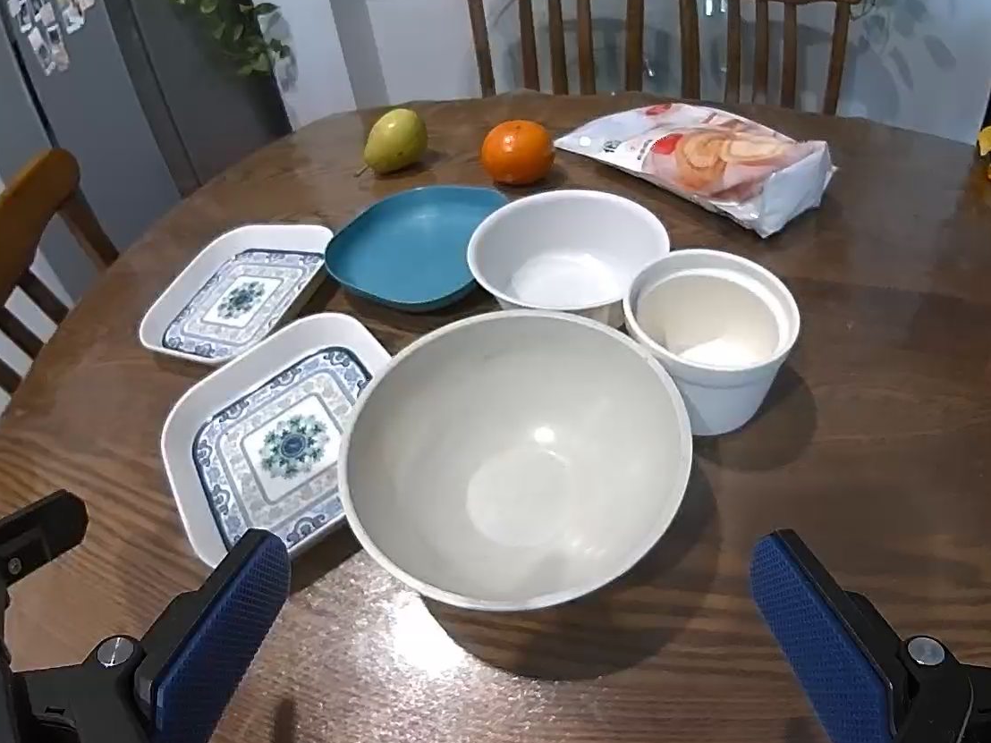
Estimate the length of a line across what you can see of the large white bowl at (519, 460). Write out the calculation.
Real span ≈ 13.9 cm
Opposite edges: (343, 504), (687, 417)
Span in pixels = √((687 - 343)² + (504 - 417)²) = 355 px
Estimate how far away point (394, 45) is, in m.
1.306
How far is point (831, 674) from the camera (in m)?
0.069
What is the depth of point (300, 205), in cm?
48.4
